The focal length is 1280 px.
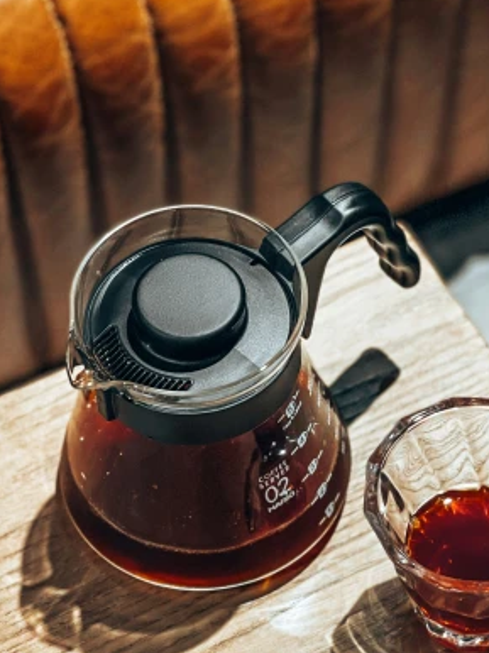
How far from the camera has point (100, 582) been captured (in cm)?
68

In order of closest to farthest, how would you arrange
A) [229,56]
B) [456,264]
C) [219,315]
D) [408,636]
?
[219,315], [408,636], [229,56], [456,264]

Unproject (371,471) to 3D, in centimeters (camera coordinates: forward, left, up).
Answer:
(64, -6, -7)

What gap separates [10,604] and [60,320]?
0.59m

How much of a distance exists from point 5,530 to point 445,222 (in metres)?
0.90

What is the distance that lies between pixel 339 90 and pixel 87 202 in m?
0.25

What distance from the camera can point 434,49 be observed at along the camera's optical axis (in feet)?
3.87

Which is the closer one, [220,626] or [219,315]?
[219,315]

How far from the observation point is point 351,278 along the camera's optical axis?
78 centimetres

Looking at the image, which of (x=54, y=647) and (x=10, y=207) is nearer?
(x=54, y=647)

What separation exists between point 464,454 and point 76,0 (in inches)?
20.9

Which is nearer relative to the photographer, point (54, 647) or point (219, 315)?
point (219, 315)

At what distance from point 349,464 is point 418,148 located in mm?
674

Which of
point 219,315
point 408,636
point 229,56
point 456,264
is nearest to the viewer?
point 219,315

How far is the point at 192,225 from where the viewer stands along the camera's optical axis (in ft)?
2.07

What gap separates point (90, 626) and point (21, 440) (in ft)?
0.38

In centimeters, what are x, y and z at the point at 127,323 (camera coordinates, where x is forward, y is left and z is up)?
(56, 5, 0)

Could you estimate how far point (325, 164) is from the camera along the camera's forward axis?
123 cm

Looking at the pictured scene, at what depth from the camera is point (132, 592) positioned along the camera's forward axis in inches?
26.5

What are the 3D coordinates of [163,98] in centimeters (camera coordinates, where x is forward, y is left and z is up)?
(108, 7, 19)

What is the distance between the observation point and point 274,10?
1058mm

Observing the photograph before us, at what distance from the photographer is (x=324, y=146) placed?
121cm

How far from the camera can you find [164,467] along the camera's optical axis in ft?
1.90
